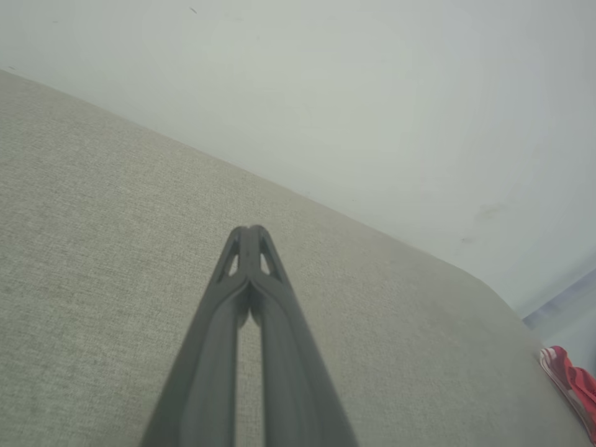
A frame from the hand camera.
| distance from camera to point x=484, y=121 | 692 mm |
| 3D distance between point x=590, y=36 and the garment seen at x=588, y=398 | 652 mm |
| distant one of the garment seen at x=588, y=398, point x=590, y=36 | Point x=590, y=36 |
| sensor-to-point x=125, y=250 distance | 225 mm |
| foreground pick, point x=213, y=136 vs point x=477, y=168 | Point x=213, y=136 |
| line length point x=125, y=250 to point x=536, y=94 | 828 mm |
